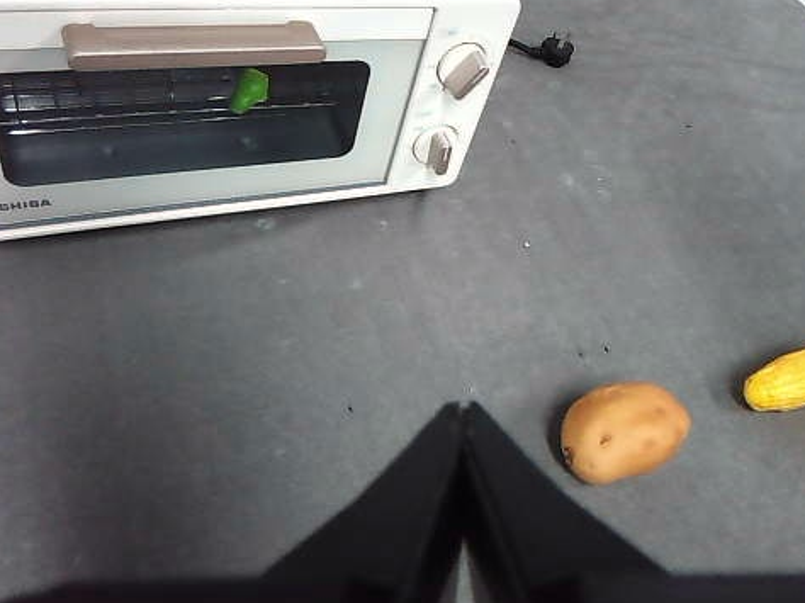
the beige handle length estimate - 5.1 in
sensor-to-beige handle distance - 15.6 in
